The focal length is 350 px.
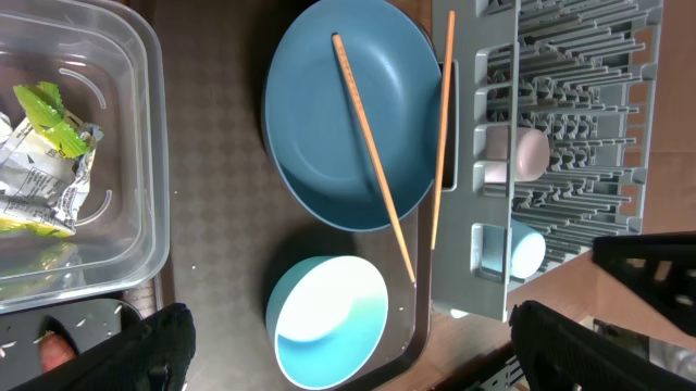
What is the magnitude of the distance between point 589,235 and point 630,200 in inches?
4.60

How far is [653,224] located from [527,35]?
53.9cm

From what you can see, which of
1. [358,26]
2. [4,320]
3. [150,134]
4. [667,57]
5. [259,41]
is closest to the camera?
[150,134]

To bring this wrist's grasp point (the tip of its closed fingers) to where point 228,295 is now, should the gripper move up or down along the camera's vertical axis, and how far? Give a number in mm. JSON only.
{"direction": "down", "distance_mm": 50}

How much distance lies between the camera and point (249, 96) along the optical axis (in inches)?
11.36

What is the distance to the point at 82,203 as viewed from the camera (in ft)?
0.699

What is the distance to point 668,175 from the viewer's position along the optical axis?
2.375ft

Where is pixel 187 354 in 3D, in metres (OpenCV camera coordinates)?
(-0.043, 0.042, 0.093)

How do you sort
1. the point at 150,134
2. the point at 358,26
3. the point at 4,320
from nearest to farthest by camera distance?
the point at 150,134
the point at 4,320
the point at 358,26

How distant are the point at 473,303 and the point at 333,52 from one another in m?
0.315

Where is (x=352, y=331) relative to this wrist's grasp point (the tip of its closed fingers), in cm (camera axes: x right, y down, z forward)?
(0.3, 10.1, 25.5)

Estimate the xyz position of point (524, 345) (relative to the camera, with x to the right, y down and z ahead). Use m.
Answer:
(0.041, 0.035, 0.082)

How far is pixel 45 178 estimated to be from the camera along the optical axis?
0.212m

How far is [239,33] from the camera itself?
27.8cm

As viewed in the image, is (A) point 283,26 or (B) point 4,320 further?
(A) point 283,26

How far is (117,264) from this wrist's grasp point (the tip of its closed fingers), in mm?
150

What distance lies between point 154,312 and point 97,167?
112 millimetres

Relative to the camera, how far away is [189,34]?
0.841 feet

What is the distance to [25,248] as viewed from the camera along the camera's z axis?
0.212 m

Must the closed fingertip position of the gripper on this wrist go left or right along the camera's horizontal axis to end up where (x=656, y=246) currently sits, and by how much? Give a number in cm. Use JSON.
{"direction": "right", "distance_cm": 23.1}

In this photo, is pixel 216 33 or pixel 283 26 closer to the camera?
pixel 216 33

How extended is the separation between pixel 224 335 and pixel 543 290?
0.596 meters

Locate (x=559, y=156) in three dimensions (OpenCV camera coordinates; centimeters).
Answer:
(35.8, -6.7, 60.2)

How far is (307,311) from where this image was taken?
0.340 m

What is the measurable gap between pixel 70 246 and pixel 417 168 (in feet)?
0.959

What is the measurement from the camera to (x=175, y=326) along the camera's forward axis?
0.284ft

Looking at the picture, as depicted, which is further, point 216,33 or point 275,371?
point 275,371
